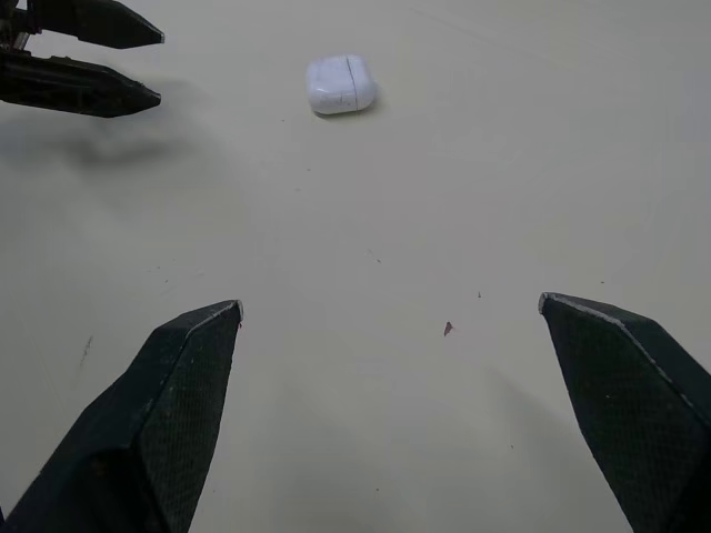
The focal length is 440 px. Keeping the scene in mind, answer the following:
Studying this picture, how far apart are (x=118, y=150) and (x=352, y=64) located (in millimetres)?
164

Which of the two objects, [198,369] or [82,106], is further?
[82,106]

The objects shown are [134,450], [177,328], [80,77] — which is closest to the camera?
[134,450]

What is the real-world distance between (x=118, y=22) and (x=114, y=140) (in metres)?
0.072

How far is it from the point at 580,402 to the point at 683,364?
0.026 meters

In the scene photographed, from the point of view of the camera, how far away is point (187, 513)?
7.0 centimetres

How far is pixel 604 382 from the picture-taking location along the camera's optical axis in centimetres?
7.8

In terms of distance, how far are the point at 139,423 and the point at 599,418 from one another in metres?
0.078

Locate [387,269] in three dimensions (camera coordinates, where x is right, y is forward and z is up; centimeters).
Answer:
(1.4, 20.5, -0.1)

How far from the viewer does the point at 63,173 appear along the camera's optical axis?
0.266 m

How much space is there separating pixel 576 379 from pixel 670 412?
2.7cm

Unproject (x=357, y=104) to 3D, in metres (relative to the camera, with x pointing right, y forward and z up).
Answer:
(-0.001, 0.282, 0.106)

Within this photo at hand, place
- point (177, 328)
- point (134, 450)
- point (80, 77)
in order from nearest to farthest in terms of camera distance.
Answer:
1. point (134, 450)
2. point (177, 328)
3. point (80, 77)

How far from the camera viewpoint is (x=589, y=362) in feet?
0.275

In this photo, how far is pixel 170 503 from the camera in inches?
2.53

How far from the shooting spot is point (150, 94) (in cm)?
28.4

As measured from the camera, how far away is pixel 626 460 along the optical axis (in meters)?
0.072

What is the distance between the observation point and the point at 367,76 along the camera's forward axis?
0.285 metres

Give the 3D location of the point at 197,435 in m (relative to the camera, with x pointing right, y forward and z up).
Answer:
(-0.028, 0.074, -0.029)

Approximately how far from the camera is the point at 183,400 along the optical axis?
0.070m

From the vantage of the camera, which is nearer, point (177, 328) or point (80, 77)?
point (177, 328)

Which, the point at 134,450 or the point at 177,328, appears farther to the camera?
the point at 177,328

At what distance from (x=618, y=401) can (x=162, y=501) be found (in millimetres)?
75
